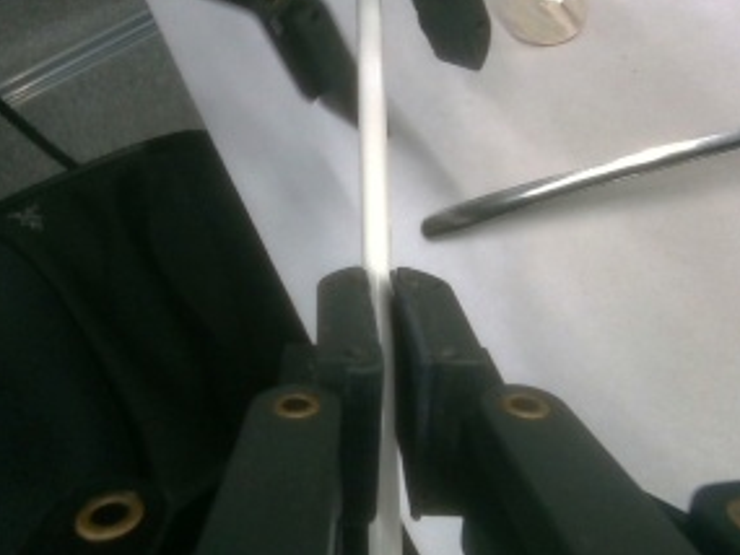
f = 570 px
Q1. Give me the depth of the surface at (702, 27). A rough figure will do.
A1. I'd say 21 centimeters.

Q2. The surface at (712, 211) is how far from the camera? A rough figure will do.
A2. Approximately 18 centimeters.

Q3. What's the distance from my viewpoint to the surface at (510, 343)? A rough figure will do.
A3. It's roughly 17 centimeters from the lens.

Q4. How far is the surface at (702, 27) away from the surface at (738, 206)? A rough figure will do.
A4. ~7 centimeters

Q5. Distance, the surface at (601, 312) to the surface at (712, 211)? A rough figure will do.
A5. ~5 centimeters

